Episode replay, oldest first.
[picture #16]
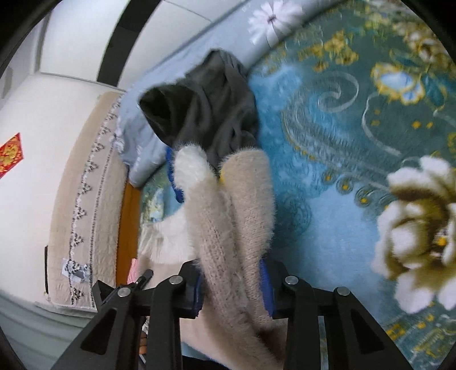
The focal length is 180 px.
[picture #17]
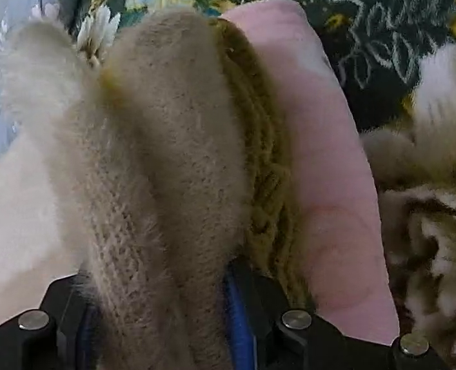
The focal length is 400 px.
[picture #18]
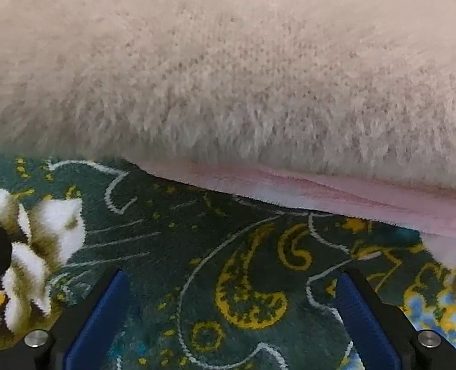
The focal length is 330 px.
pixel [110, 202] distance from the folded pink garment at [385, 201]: 16.2 cm
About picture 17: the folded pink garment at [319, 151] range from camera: 17.9 cm
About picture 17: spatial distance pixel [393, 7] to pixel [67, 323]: 22.1 cm
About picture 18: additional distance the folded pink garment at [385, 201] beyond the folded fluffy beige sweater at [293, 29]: 9.2 cm
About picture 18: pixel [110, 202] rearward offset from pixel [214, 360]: 3.7 cm
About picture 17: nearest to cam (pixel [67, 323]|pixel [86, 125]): pixel [67, 323]
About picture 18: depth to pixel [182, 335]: 16.5 cm
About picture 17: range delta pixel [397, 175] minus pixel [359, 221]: 2.7 cm
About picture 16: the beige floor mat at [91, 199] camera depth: 79.9 cm
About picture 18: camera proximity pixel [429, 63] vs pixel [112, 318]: pixel [429, 63]
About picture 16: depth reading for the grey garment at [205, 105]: 31.1 cm
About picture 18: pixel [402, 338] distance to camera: 7.1 cm
